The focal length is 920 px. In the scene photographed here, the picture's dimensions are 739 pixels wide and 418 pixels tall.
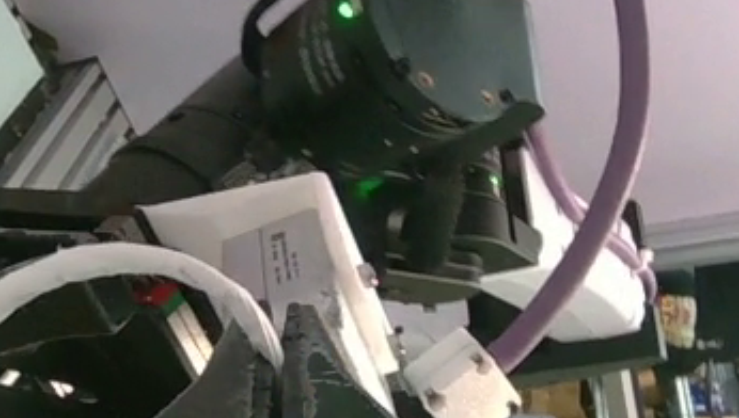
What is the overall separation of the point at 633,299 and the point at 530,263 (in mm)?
175

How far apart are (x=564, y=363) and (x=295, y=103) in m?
0.324

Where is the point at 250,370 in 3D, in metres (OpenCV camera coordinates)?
(-0.014, 0.019, 0.108)

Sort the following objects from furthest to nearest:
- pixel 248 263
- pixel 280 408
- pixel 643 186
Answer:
pixel 643 186
pixel 248 263
pixel 280 408

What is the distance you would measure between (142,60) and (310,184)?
656 mm

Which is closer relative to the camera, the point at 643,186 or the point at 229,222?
the point at 229,222

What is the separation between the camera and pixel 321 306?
18.0 cm

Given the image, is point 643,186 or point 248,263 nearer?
point 248,263

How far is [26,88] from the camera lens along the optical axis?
71.4 cm

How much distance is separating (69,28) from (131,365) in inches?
25.28

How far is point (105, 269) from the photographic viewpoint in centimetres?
18.8

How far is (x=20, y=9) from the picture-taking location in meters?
0.789

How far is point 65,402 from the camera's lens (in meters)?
0.252

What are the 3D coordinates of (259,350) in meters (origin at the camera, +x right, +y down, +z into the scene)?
(-0.014, 0.018, 0.116)

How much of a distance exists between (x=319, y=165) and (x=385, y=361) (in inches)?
3.75

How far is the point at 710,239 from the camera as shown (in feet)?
2.747

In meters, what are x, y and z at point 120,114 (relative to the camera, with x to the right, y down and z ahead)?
(-0.234, -0.089, 0.840)

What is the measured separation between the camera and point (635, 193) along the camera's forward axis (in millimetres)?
834

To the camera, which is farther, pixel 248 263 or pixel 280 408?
pixel 248 263

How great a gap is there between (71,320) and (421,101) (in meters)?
0.100

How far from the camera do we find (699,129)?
0.785 metres

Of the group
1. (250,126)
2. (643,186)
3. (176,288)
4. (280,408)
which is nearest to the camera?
(280,408)

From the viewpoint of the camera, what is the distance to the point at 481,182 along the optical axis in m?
0.332
